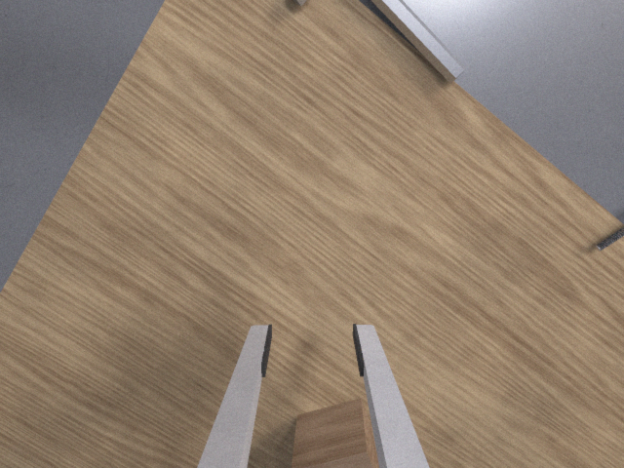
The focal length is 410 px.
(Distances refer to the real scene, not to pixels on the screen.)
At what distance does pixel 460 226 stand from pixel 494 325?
0.205 feet

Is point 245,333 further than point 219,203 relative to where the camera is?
Yes

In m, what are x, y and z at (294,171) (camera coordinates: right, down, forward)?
(-0.009, -0.033, 0.210)

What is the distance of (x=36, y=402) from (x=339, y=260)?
8.47 inches

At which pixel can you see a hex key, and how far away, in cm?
(419, 37), 18.2 cm

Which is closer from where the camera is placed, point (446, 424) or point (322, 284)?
point (322, 284)

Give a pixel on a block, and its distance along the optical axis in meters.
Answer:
(335, 438), 0.223 meters

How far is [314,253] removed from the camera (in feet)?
0.729

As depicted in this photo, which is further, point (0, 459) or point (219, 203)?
point (0, 459)

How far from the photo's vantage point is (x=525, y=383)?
239 mm

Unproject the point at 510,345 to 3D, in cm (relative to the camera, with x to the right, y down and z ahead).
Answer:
(11.4, 6.4, 23.2)

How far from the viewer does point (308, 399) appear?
0.816ft

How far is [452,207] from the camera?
21.2cm

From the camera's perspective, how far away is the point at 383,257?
0.221 meters

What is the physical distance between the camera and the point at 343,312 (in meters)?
0.231

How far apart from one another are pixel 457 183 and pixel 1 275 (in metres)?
0.263

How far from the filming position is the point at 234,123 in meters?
0.205

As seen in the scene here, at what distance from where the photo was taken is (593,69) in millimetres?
192
